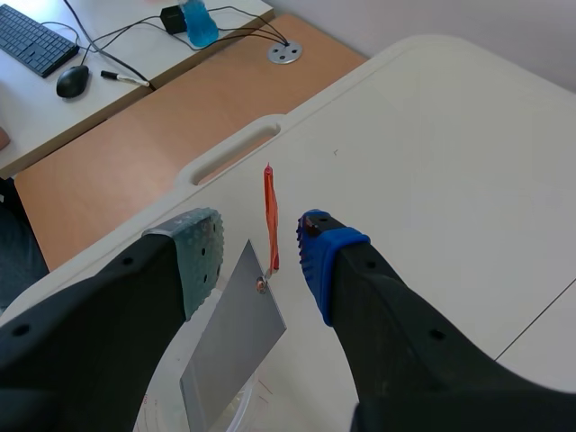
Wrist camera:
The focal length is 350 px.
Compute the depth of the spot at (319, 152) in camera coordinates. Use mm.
That's 334 millimeters.

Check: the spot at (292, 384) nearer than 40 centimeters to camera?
yes

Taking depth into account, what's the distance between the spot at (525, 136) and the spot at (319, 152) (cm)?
Approximately 18.4 centimeters.

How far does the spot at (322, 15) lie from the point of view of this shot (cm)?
I'd say 75.4 centimeters.

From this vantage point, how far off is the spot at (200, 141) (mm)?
Maybe 672 millimeters.

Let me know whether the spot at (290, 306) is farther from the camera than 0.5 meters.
no

